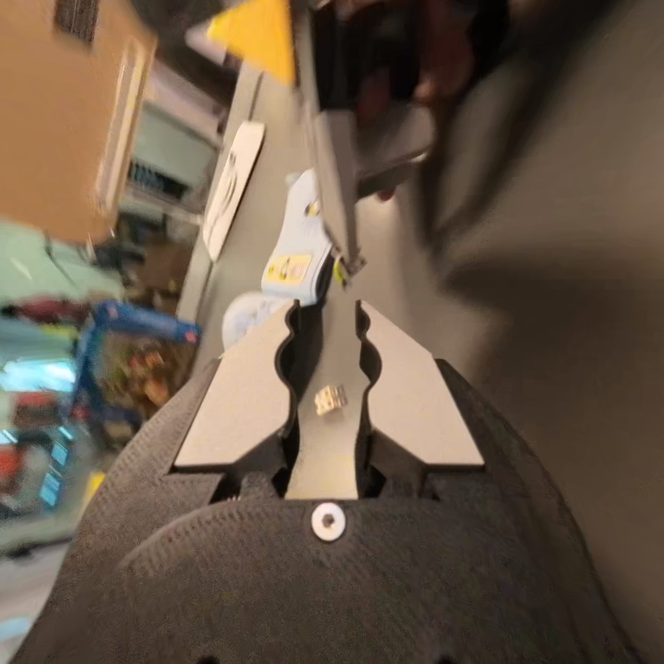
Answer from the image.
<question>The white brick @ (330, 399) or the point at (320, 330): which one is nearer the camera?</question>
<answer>white brick @ (330, 399)</answer>
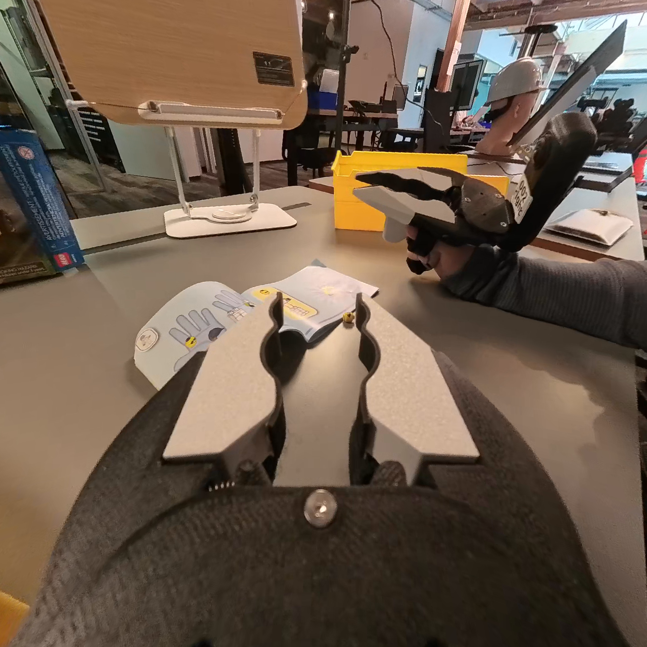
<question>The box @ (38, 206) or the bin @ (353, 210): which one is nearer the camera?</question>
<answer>box</answer>
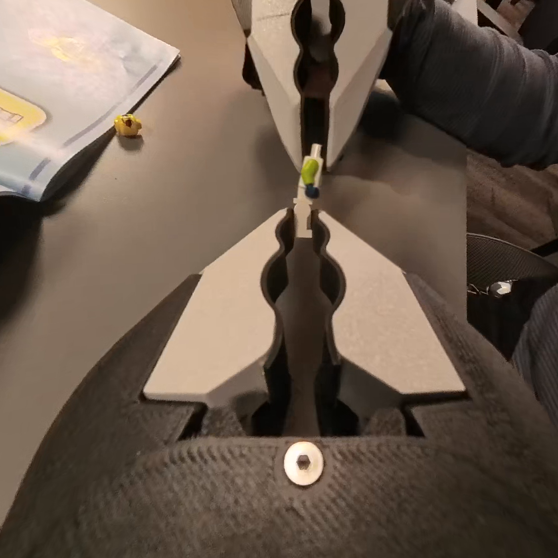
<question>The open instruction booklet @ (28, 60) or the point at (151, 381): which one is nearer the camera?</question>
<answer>point at (151, 381)</answer>
